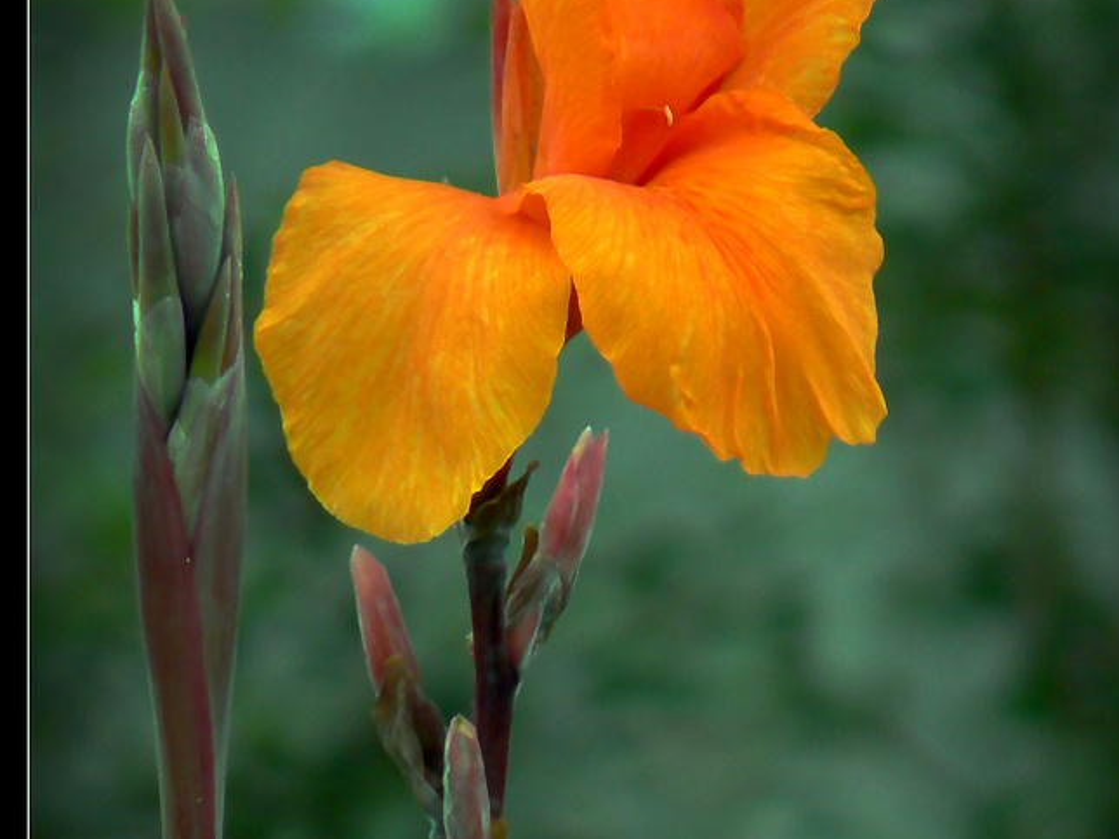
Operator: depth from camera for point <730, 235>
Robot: 28.1 centimeters.
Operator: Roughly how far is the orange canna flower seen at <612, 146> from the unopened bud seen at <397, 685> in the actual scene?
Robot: 7.8 centimeters.
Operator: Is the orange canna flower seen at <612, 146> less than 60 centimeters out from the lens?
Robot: Yep.
